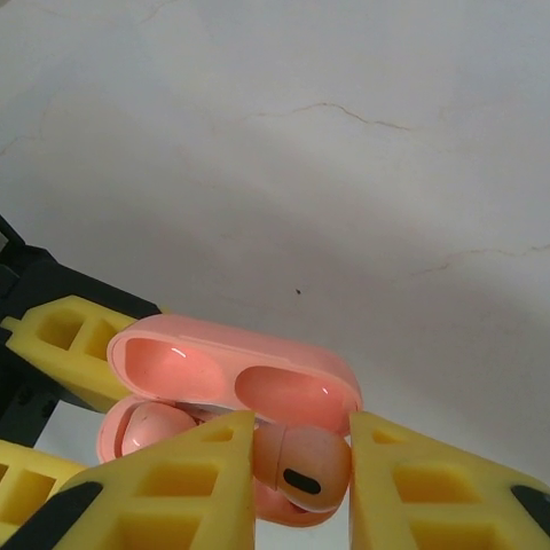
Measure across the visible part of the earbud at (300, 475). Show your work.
True span: about 1.5 cm
Endpoints: (299, 506), (303, 426)
Apparent span = sqrt((303 - 299)^2 + (506 - 426)^2) = 80 px
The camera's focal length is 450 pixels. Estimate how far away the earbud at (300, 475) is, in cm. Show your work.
Depth = focal length * true span / apparent span = 450 * 1.5 / 80 = 8.4 cm
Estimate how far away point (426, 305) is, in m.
0.259
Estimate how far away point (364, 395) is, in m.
0.244
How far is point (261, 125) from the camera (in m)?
0.342
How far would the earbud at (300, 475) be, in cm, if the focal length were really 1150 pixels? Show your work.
Depth = focal length * true span / apparent span = 1150 * 1.5 / 80 = 21.6 cm
